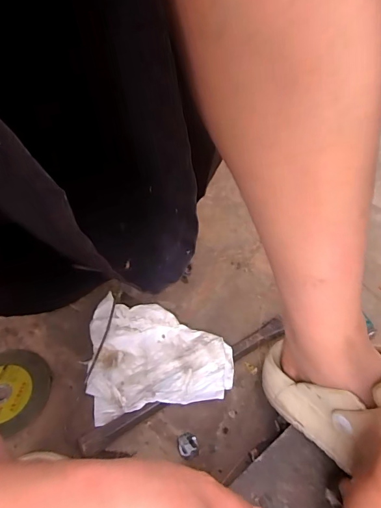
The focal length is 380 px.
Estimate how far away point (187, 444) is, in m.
0.38
